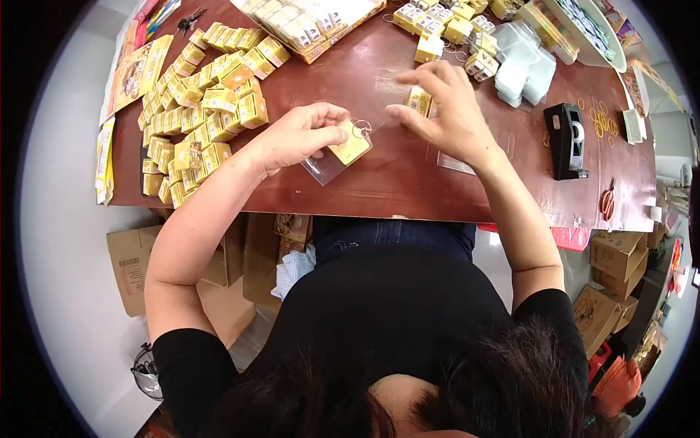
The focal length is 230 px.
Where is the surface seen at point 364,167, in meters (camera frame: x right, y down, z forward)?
(-0.002, -0.082, 0.357)

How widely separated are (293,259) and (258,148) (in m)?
0.381

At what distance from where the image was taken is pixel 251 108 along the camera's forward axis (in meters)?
0.304

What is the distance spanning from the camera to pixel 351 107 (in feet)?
1.109

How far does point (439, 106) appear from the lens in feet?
0.691

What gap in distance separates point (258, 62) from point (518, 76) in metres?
0.457

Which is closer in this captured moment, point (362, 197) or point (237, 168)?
point (237, 168)

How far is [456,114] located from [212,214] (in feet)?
0.948

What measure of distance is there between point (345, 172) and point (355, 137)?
88 millimetres

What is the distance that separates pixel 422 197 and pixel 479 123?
166mm

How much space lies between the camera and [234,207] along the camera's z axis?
24.3cm

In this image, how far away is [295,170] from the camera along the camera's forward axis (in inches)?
14.57

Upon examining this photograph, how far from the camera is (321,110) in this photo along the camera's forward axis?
264 millimetres

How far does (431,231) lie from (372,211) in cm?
11.3

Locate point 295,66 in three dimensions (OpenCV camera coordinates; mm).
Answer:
(-129, -280, 331)

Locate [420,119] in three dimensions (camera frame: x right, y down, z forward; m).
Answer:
(0.062, -0.109, 0.228)

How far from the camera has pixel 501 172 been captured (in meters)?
0.222

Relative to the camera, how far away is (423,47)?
277mm

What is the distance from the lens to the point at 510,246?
28.4 cm
